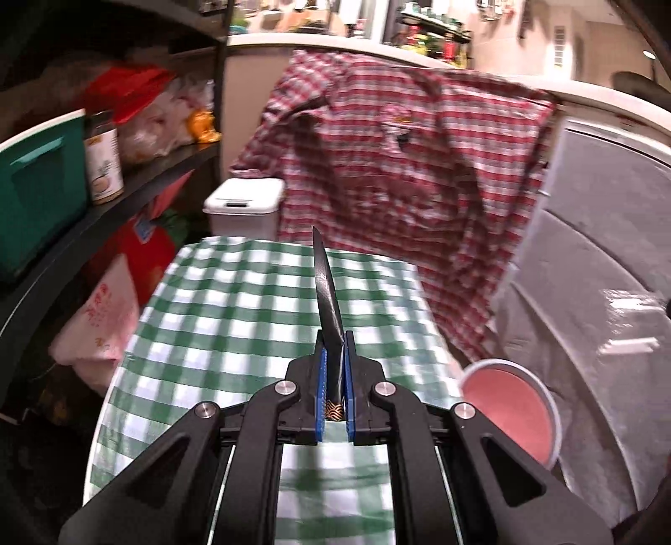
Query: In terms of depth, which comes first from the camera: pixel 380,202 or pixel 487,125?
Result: pixel 487,125
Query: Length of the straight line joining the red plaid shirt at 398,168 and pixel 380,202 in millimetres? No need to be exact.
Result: 118
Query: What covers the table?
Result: A green and white checked cloth
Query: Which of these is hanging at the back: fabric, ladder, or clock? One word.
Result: Fabric
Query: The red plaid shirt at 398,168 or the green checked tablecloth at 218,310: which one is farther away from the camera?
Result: red plaid shirt
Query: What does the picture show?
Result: A black gripper holds a dark, pointed blade-like object over a checked cloth, with red plaid fabric hanging behind and cluttered shelves on the left.
